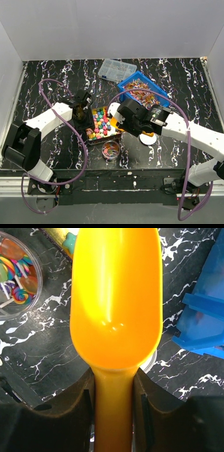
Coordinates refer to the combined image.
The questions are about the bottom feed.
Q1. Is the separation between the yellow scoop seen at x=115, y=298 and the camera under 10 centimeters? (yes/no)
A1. No

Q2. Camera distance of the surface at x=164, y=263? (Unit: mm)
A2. The depth is 286 millimeters.

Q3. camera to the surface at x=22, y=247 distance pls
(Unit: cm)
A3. Roughly 19.3 centimeters from the viewpoint.

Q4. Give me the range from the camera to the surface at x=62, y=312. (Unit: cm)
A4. Maybe 27.8 centimeters.

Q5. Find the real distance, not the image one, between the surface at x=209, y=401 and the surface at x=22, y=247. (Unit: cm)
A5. ~21.3 centimeters

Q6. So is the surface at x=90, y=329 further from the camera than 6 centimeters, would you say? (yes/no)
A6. Yes

